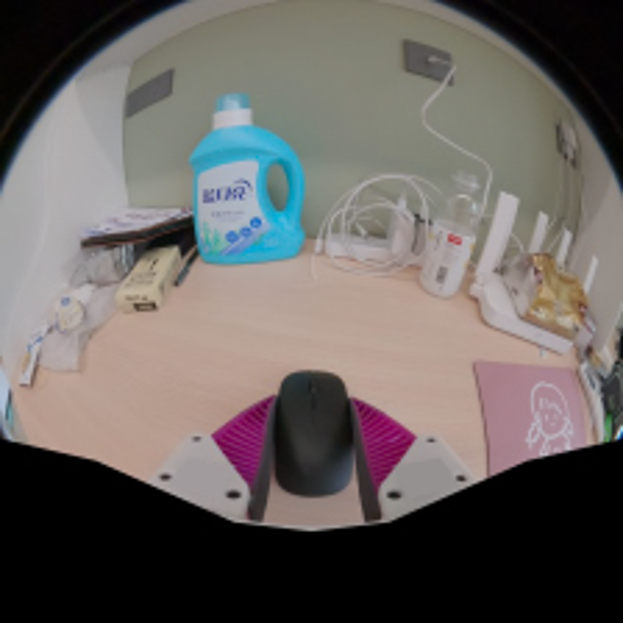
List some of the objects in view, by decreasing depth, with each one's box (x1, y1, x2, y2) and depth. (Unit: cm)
white cable: [314, 172, 431, 275]; 41.0 cm
white power strip: [325, 214, 426, 267]; 34.3 cm
blue detergent bottle: [189, 95, 306, 264]; 33.4 cm
beige small box: [117, 245, 181, 312]; 30.2 cm
white wifi router: [470, 192, 598, 353]; 26.8 cm
clear plastic bottle: [420, 172, 481, 298]; 26.6 cm

